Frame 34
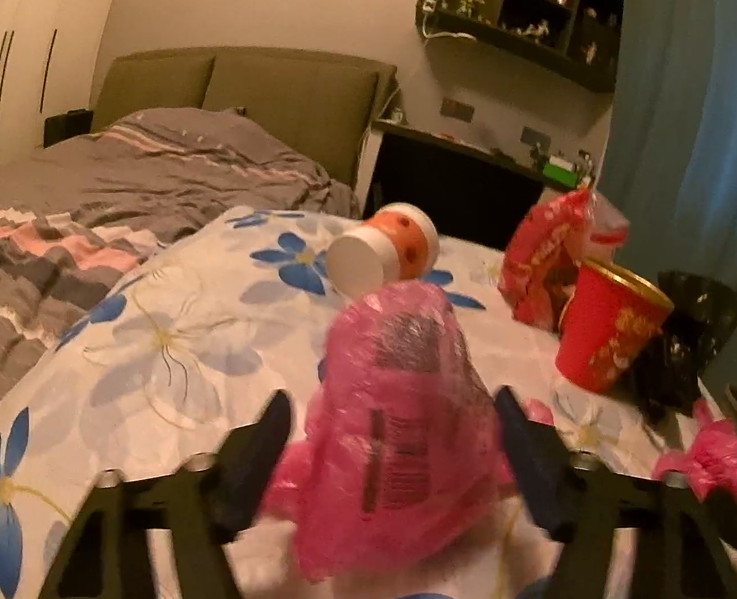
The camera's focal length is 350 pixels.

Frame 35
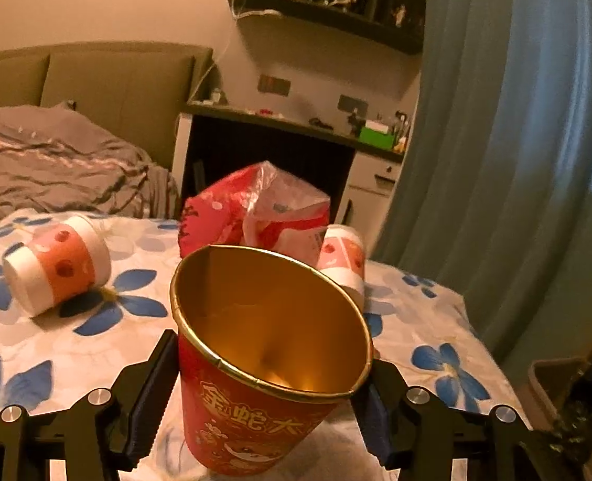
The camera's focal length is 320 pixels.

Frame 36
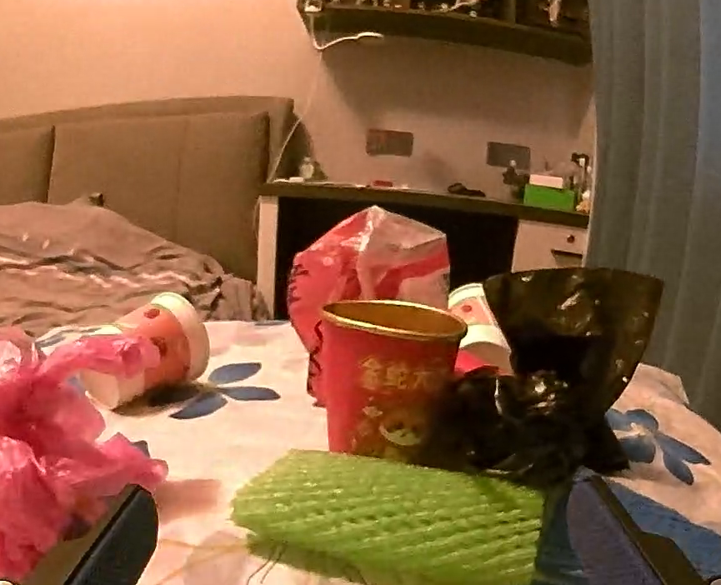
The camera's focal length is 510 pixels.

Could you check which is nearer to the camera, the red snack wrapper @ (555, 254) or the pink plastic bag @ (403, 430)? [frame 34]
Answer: The pink plastic bag.
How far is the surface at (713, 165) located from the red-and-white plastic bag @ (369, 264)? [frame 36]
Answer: 32.1 inches.
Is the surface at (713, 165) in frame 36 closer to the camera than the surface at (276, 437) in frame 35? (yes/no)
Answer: No.
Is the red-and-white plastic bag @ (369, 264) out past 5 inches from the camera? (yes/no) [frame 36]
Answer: Yes.
